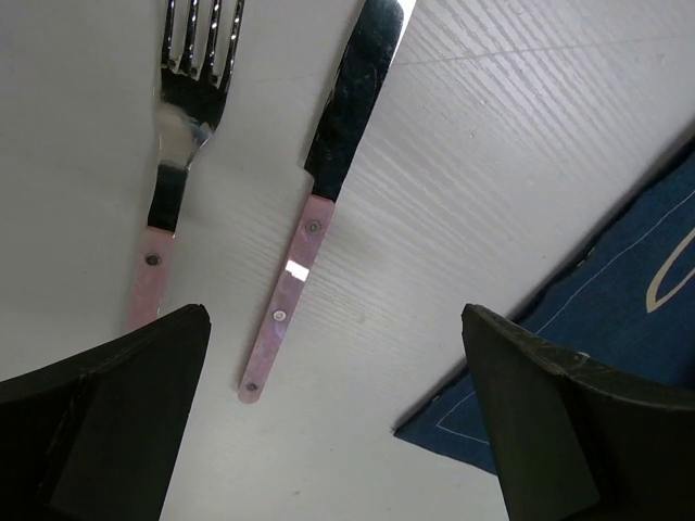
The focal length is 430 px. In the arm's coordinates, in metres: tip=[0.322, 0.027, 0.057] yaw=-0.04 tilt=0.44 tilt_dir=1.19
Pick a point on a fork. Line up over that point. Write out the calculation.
Fork: pixel (191, 100)
Going straight down, the gripper lands at: (321, 257)
Gap right in the image: about -0.044 m
Gap up in the image: about 0.067 m
Image right, in the arm's axes = (cos(yaw), sin(yaw)) = (cos(-0.04), sin(-0.04)) = (0.999, -0.040)
Image up, in the arm's axes = (-sin(yaw), cos(yaw)) = (0.040, 0.999)
Move = gap right * image right + gap up * image up = -0.044 * (0.999, -0.040) + 0.067 * (0.040, 0.999) = (-0.041, 0.069) m
Goal = tip + move = (0.322, 0.027) + (-0.041, 0.069) = (0.281, 0.096) m
Distance to move = sqrt((-0.041)^2 + 0.069^2) = 0.080 m
Lined up to begin with (within 0.02 m)? 0.080 >= 0.02, so no
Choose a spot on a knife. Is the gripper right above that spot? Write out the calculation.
Knife: pixel (382, 22)
Going straight down, the gripper lands at: (321, 257)
Gap right in the image: about 0.023 m
Gap up in the image: about 0.091 m
Image right, in the arm's axes = (cos(yaw), sin(yaw)) = (cos(-0.04), sin(-0.04)) = (0.999, -0.040)
Image up, in the arm's axes = (-sin(yaw), cos(yaw)) = (0.040, 0.999)
Move = gap right * image right + gap up * image up = 0.023 * (0.999, -0.040) + 0.091 * (0.040, 0.999) = (0.027, 0.090) m
Goal = tip + move = (0.322, 0.027) + (0.027, 0.090) = (0.349, 0.117) m
Distance to move = sqrt(0.027^2 + 0.090^2) = 0.094 m
Lined up (within 0.02 m)? 0.094 >= 0.02, so no
